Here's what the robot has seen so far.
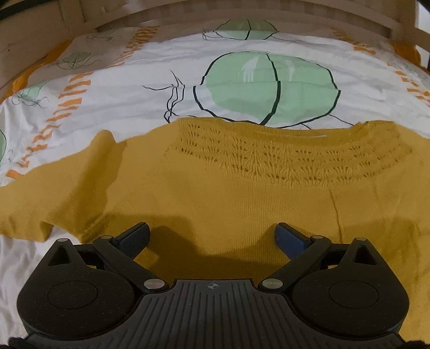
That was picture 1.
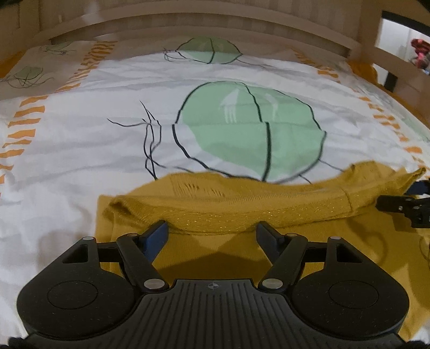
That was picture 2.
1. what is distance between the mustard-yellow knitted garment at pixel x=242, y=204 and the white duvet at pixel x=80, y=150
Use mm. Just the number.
218
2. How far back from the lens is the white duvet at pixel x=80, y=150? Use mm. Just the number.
222
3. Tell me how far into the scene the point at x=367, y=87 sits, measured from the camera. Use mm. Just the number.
548
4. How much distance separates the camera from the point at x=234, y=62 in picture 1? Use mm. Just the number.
314
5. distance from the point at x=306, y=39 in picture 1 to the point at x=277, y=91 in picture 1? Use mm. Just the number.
439
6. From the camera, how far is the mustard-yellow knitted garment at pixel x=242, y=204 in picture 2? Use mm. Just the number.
155
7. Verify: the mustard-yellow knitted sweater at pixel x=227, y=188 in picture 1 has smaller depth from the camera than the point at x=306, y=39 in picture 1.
yep
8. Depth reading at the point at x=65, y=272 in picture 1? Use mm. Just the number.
55
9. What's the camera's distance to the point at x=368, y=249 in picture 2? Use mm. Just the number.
141
